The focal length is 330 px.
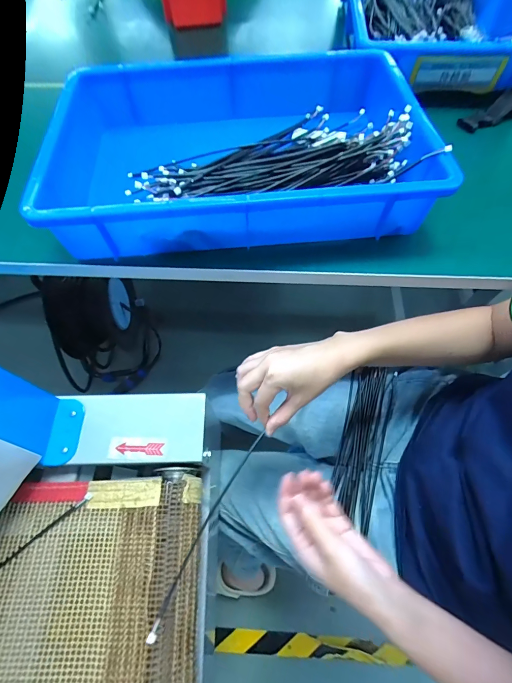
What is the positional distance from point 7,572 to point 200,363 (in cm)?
77.0

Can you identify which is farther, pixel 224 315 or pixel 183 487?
pixel 224 315

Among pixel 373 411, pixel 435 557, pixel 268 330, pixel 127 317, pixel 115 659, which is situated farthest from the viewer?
pixel 268 330

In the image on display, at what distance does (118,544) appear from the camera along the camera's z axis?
35.8 cm

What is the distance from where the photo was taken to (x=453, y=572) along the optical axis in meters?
0.335

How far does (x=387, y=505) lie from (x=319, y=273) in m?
0.316

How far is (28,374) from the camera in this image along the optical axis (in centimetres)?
107.1

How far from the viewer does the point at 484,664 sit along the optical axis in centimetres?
25.9

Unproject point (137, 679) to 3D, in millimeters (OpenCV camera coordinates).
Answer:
(-112, 318, 306)

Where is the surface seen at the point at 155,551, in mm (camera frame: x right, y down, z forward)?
(-109, 227, 353)

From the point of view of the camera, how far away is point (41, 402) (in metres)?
0.392

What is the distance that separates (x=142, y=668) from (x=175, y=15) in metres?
1.085

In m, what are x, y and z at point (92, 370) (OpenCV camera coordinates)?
(-0.535, 0.094, 1.063)

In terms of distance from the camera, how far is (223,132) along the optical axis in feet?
1.674

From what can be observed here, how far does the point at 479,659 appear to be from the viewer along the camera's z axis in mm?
262

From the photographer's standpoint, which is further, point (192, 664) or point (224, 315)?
point (224, 315)

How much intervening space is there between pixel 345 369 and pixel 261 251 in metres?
0.165

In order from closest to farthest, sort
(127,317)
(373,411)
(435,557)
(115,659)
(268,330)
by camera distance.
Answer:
(115,659) < (435,557) < (373,411) < (127,317) < (268,330)

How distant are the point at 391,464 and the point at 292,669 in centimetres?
77.1

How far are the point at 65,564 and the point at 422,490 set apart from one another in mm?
410

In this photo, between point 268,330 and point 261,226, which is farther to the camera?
point 268,330

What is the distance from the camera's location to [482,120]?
47.7 cm

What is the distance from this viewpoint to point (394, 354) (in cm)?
35.6
